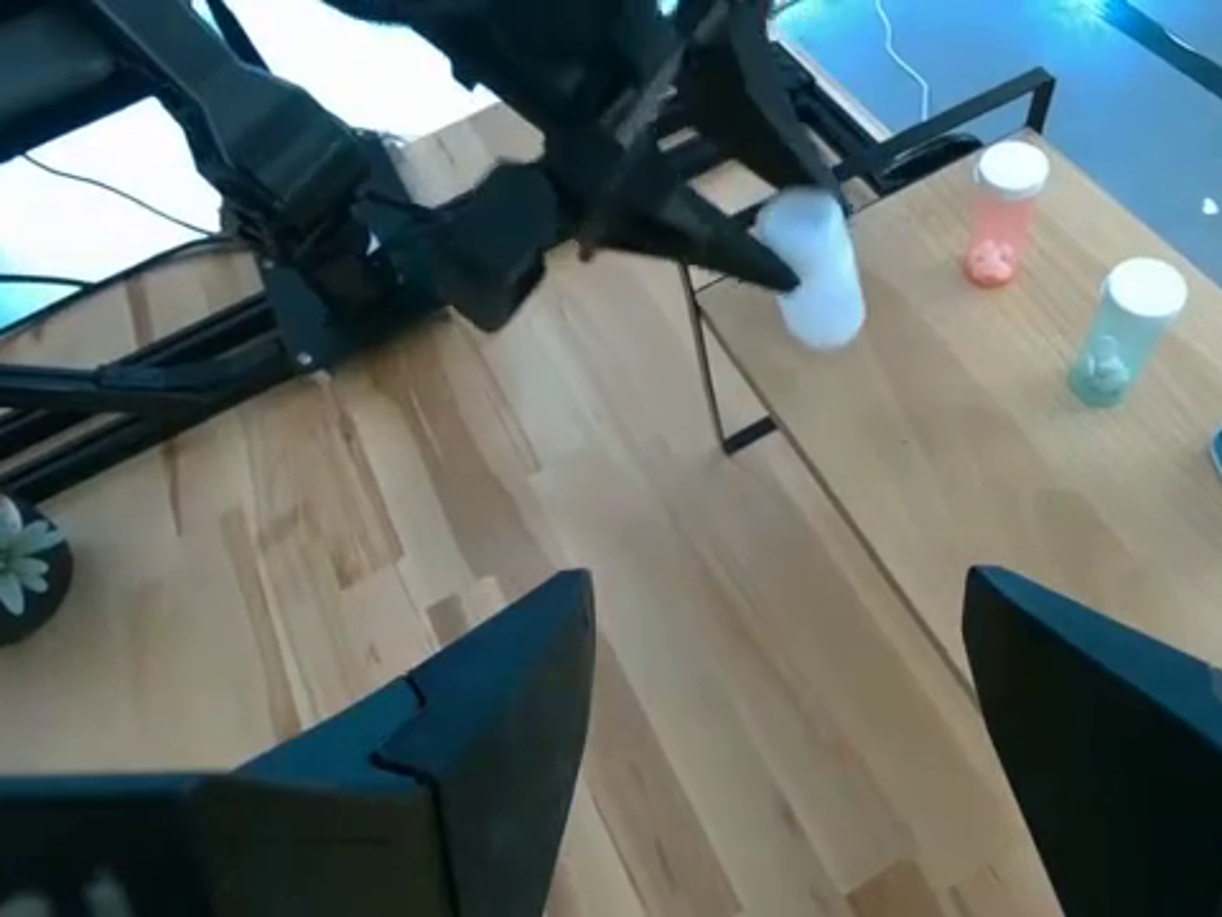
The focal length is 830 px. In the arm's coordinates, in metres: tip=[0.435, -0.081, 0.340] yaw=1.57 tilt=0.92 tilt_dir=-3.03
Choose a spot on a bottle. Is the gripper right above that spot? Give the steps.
Bottle: at (813, 268)
Where the gripper would land: (842, 869)
Gap right in the image ≈ 0.008 m (measured parallel to the ground, though from here the point appears left of the landing spot)
Gap up in the image ≈ 0.180 m
Image right, in the arm's axes = (cos(yaw), sin(yaw)) = (cos(1.57), sin(1.57)) = (0.001, 1.000)
Image up, in the arm's axes = (-sin(yaw), cos(yaw)) = (-1.000, 0.001)
Move = gap right × image right + gap up × image up = 0.008 × (0.001, 1.000) + 0.180 × (-1.000, 0.001) = (-0.180, 0.008) m
Target = tip + move = (0.435, -0.081) + (-0.180, 0.008) = (0.255, -0.073) m
Distance to move = √((-0.180)² + 0.008²) = 0.180 m
Lined up (within 0.02 m)? 0.180 ≥ 0.02, so no
